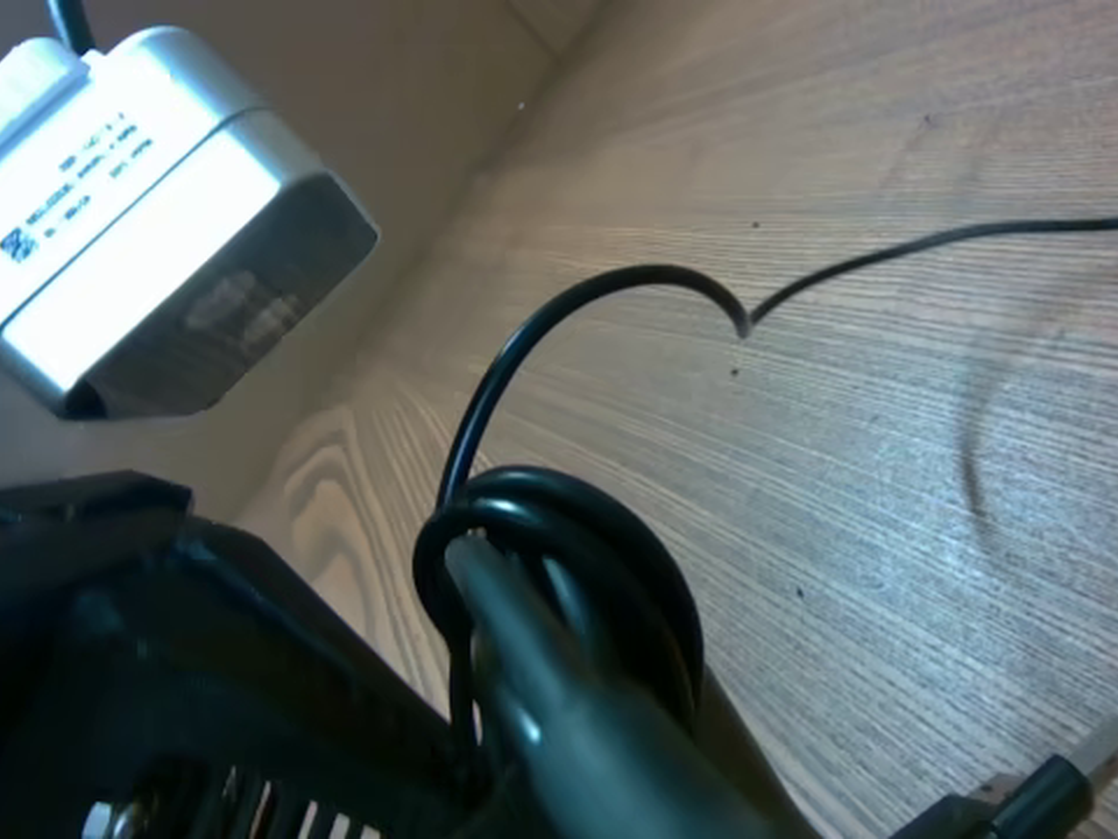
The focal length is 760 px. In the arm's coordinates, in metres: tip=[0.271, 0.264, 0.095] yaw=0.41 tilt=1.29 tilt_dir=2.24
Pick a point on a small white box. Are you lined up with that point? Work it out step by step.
Small white box: at (131, 222)
Where the gripper would land if it went straight down: (645, 695)
Gap right in the image ≈ -0.017 m
Gap up in the image ≈ 0.037 m
Image right, in the arm's axes = (cos(yaw), sin(yaw)) = (cos(0.41), sin(0.41)) = (0.917, 0.399)
Image up, in the arm's axes = (-sin(yaw), cos(yaw)) = (-0.399, 0.917)
Move = gap right × image right + gap up × image up = -0.017 × (0.917, 0.399) + 0.037 × (-0.399, 0.917) = (-0.030, 0.027) m
New position = tip + move = (0.271, 0.264) + (-0.030, 0.027) = (0.241, 0.291) m
Length of the move = √((-0.030)² + 0.027²) = 0.040 m
Lined up (within 0.02 m)? 0.040 ≥ 0.02, so no
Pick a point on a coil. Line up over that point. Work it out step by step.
Coil: at (585, 548)
Where the gripper would land if it went straight down: (645, 695)
Gap right in the image ≈ 0.001 m
Gap up in the image ≈ 0.015 m
Image right, in the arm's axes = (cos(yaw), sin(yaw)) = (cos(0.41), sin(0.41)) = (0.917, 0.399)
Image up, in the arm's axes = (-sin(yaw), cos(yaw)) = (-0.399, 0.917)
Move = gap right × image right + gap up × image up = 0.001 × (0.917, 0.399) + 0.015 × (-0.399, 0.917) = (-0.005, 0.014) m
New position = tip + move = (0.271, 0.264) + (-0.005, 0.014) = (0.266, 0.278) m
Length of the move = √((-0.005)² + 0.014²) = 0.015 m
Lined up already (within 0.02 m)? 0.015 < 0.02, so yes
